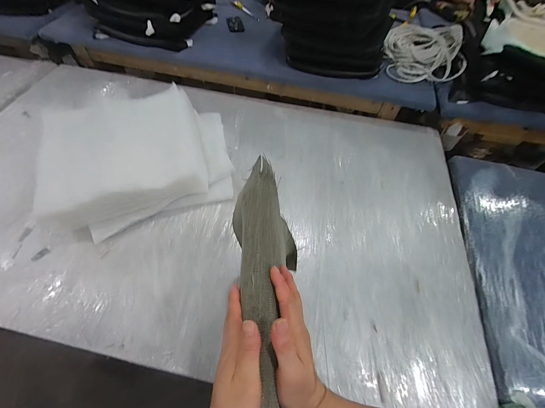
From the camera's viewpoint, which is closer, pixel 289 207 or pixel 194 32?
pixel 289 207

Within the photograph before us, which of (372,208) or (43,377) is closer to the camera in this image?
(372,208)

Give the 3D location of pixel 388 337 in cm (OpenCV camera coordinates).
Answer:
(33.1, 38.2, 70.8)

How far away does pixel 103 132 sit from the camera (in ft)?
3.068

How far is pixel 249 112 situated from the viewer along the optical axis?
120.9 cm

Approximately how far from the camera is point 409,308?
0.744 metres

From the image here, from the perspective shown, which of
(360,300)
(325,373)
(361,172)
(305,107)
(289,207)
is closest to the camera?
(325,373)

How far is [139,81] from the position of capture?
1342 mm

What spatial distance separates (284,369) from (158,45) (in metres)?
1.440

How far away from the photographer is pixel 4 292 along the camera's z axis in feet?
2.395

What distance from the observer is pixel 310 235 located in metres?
0.874

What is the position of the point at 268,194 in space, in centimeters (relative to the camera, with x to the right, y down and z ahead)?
(-0.7, -1.5, 44.1)

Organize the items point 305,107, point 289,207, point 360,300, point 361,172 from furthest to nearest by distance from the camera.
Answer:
point 305,107 → point 361,172 → point 289,207 → point 360,300

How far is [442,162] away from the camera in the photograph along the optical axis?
109.4 cm

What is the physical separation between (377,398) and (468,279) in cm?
47.5

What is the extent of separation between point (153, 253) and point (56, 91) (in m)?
1.046

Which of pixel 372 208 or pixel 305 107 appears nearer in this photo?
pixel 372 208

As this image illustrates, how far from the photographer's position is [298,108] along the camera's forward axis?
124.3 centimetres

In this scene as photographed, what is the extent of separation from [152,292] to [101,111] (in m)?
0.752

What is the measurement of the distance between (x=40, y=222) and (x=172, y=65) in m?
0.947

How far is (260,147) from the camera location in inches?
42.68

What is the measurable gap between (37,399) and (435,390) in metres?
1.529

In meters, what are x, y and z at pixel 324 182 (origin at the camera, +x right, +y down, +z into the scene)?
(0.202, -0.082, 0.986)
